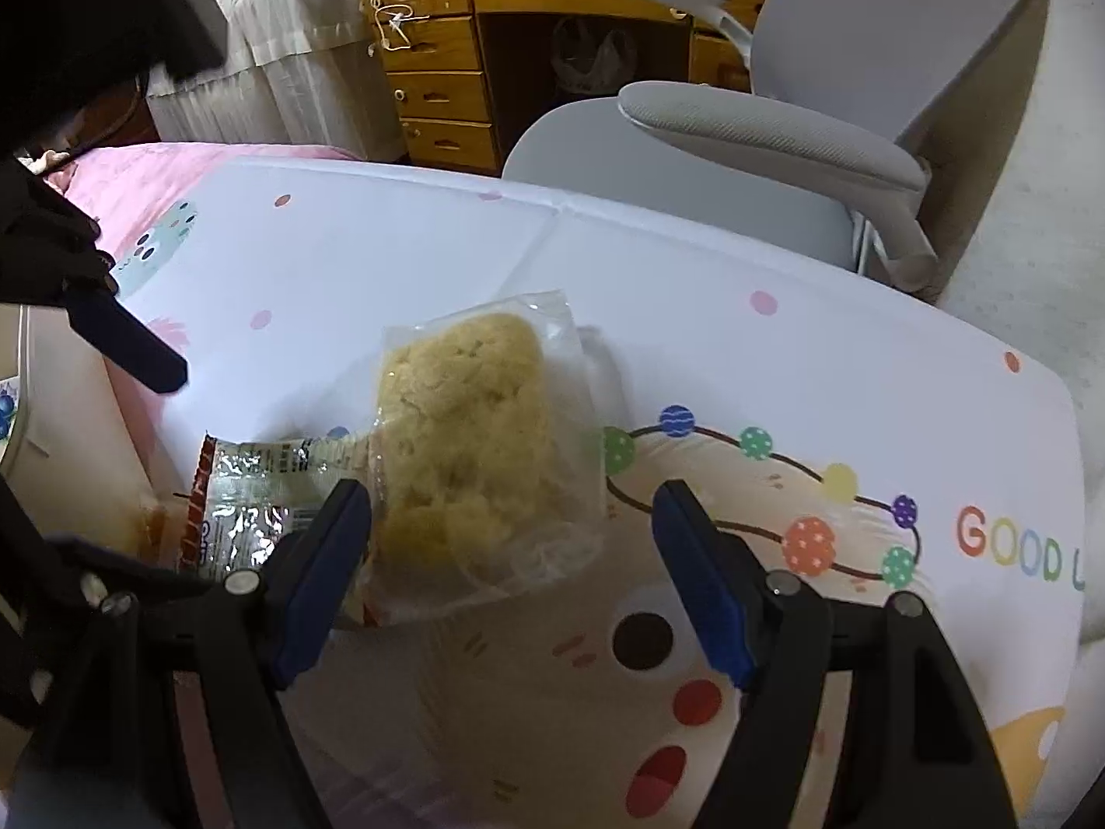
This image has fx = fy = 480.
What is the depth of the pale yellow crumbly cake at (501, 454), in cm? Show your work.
Real size ≈ 6.9 cm
Edges: (368, 465), (602, 446)
Size in the image = √((602 − 368)² + (465 − 446)²) = 235 px
Depth = focal length × real size ÷ size in the image = 480 × 6.9 ÷ 235 = 14.1 cm
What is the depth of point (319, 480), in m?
0.144
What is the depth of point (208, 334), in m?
0.217
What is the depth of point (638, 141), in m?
0.601
